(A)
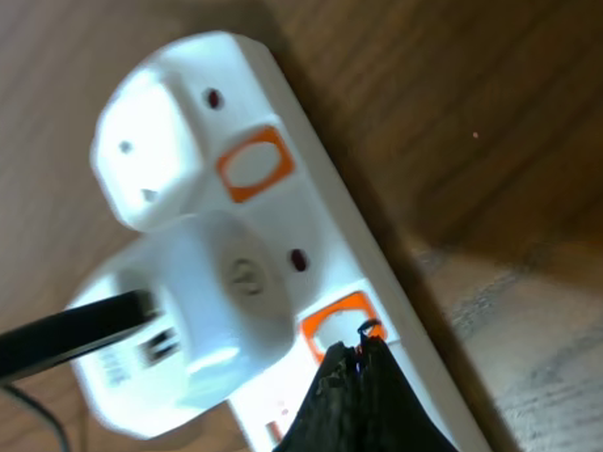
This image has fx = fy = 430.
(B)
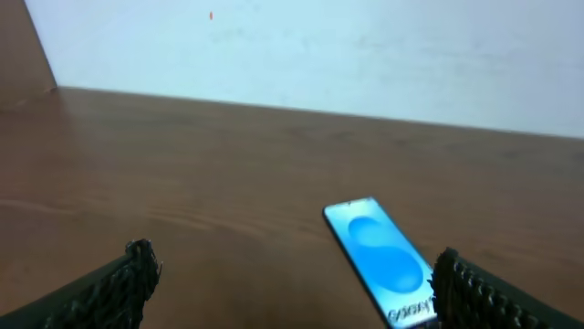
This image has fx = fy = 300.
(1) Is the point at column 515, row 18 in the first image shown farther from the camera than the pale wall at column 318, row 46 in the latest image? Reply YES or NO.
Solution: NO.
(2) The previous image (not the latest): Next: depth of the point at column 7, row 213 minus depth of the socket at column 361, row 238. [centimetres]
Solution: 13.9cm.
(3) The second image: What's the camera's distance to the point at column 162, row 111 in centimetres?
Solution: 56.4cm.
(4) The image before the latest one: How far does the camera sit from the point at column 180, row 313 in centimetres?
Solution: 10.0cm.
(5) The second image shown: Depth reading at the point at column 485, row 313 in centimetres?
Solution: 7.3cm.
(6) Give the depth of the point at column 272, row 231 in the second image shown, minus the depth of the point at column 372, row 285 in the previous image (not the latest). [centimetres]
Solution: 21.6cm.
